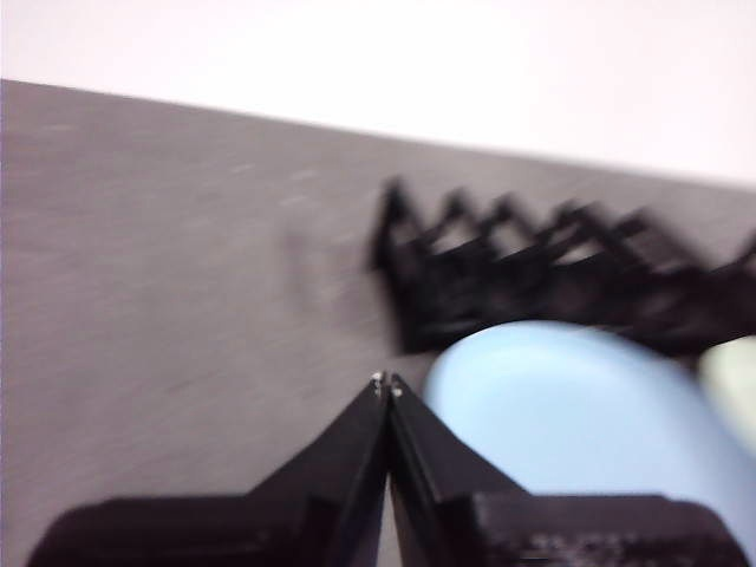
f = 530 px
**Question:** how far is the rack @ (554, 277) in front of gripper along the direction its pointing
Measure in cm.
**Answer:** I'd say 29 cm.

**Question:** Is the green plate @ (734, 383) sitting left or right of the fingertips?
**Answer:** Going by the photo, right.

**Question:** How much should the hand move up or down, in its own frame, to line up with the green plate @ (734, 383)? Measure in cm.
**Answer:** Go 13 cm down.

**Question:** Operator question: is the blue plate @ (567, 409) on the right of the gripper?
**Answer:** yes

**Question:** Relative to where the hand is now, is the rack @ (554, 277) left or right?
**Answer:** Should be right.

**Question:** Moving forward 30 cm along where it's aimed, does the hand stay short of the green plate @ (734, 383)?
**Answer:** no

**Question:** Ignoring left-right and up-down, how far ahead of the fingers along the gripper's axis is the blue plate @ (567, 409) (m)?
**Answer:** About 0.17 m, forward only.

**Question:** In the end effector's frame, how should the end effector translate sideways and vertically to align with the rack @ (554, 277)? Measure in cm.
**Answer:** Go 14 cm right and 7 cm down.

